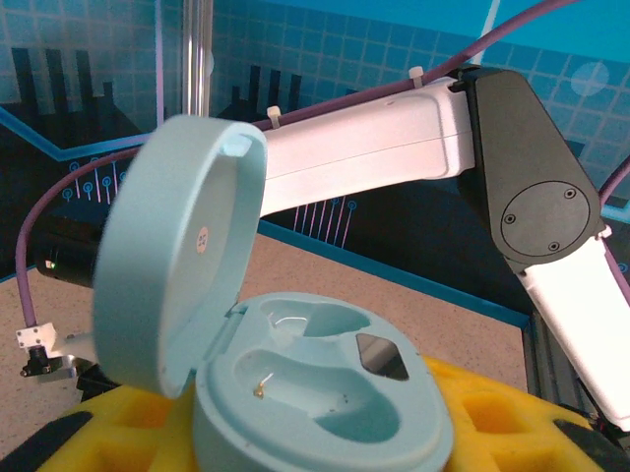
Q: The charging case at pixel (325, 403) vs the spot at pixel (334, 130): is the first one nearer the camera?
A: yes
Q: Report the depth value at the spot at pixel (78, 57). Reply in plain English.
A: Looks like 55.1 cm.
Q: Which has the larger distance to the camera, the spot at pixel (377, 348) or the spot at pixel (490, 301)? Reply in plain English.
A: the spot at pixel (490, 301)
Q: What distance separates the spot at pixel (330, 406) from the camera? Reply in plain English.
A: The depth is 6.0 cm.
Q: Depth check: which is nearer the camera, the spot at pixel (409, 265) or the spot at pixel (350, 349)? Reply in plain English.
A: The spot at pixel (350, 349) is nearer the lens.
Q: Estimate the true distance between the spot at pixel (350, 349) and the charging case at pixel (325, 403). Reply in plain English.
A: I'd say 1.2 cm.
